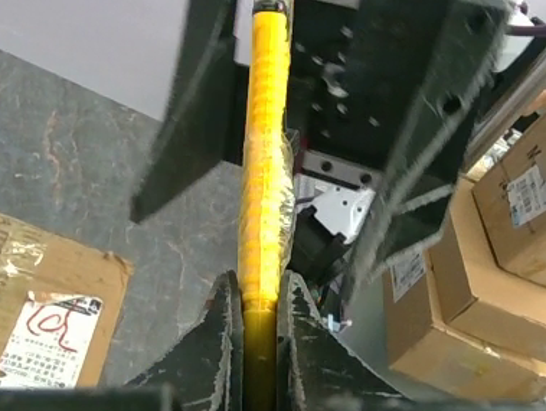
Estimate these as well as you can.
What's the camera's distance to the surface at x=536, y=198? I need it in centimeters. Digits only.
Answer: 73.3
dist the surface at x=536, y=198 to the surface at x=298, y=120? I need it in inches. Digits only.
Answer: 22.7
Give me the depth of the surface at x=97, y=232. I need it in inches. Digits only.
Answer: 27.9
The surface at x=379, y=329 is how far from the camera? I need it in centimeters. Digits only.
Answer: 80.9
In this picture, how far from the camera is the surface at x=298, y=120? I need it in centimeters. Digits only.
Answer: 26.3
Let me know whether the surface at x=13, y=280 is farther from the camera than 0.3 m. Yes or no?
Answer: Yes
